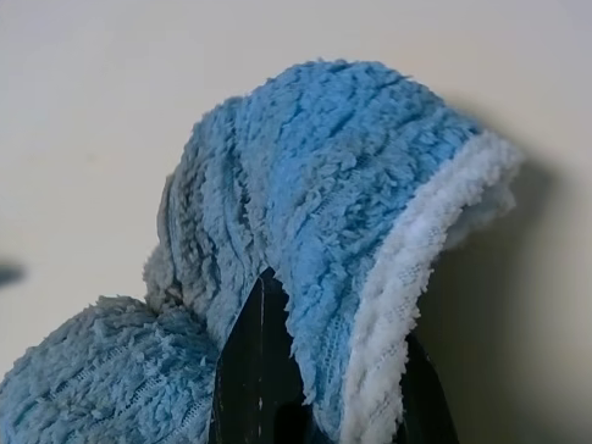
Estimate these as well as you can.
In this image, the depth of the rag near (313, 177) is roughly 9.7 centimeters.
Between the spot at (364, 347) and the spot at (98, 379), the greater distance from the camera belongs to the spot at (98, 379).
Measured from the camera, the spot at (280, 332) is 9.1 centimeters away.
Between the spot at (230, 222) and the spot at (337, 222), the more distant from the lens is the spot at (230, 222).
The distance between the lens and the spot at (127, 334) is 12.8 centimeters.
Relative to the camera, the spot at (247, 428) sits at a depth of 7.7 centimeters.
Measured in 3D, the distance from the rag near (313, 177) to the spot at (337, 222) is 1.3 centimeters.
